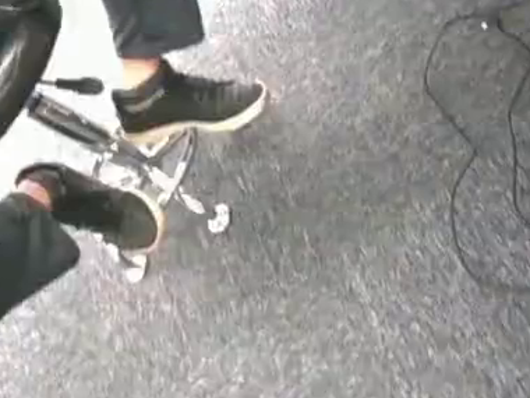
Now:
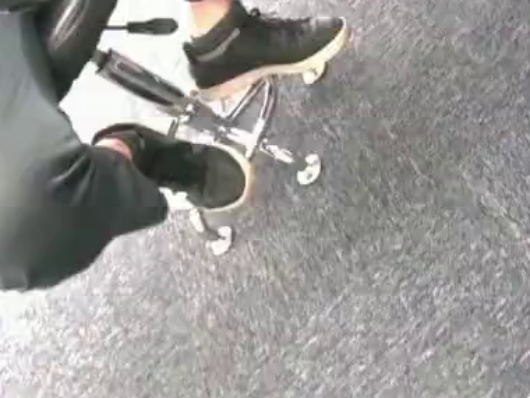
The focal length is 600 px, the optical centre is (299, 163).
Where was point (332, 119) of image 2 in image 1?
[246, 172]
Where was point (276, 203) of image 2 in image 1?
[188, 243]
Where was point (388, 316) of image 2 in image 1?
[263, 373]
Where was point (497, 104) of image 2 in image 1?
[381, 196]
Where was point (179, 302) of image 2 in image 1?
[93, 319]
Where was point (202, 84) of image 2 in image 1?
[128, 128]
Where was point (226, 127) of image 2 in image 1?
[149, 166]
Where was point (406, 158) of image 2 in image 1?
[300, 228]
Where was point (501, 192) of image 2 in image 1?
[369, 280]
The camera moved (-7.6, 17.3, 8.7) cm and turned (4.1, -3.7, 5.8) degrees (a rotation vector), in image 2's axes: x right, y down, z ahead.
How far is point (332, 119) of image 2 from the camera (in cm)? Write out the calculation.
Match in image 1: (246, 172)
Lens distortion: small
Without the rotation = (246, 172) rotated by (-4.1, 3.7, -5.8) degrees = (288, 218)
Parallax in y = 218 - 119 = 99 px
Pixels from centre = 218 - 163 = 55 px
Depth = (focal length * move down - pixels from centre * move ahead) / parallax = (600 * 17.3 - 55 * 8.7) / 99 = (10380 - 478.5) / 99 = 9901.5 / 99 = 100.0 cm
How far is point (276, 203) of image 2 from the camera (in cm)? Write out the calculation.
Match in image 1: (188, 243)
Lens distortion: small
Without the rotation = (188, 243) rotated by (-4.1, 3.7, -5.8) degrees = (237, 295)
Parallax in y = 295 - 203 = 92 px
Pixels from centre = 295 - 163 = 132 px
Depth = (focal length * move down - pixels from centre * move ahead) / parallax = (600 * 17.3 - 132 * 8.7) / 92 = (10380 - 1148.4) / 92 = 9231.6 / 92 = 100.3 cm
